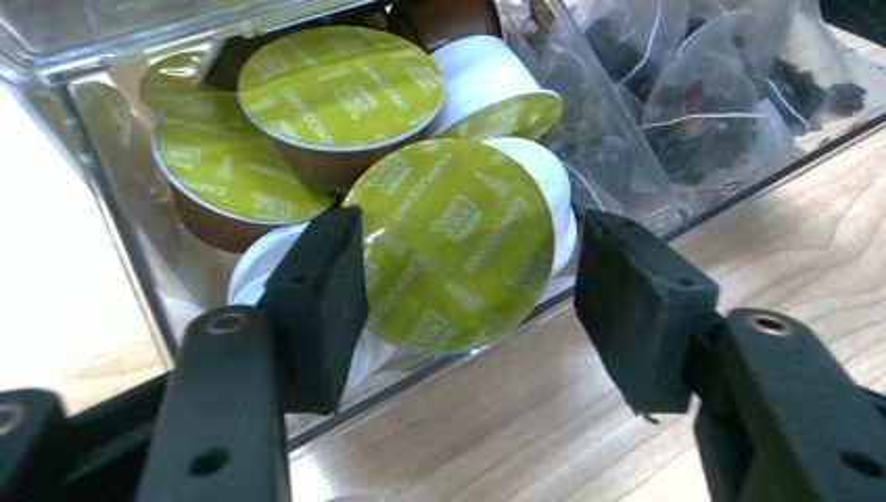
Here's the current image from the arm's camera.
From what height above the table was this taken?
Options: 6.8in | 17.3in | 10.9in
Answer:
6.8in
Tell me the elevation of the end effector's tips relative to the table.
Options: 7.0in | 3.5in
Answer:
3.5in
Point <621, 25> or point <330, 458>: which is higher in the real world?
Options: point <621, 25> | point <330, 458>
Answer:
point <621, 25>
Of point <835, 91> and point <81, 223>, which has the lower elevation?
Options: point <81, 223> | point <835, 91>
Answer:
point <81, 223>
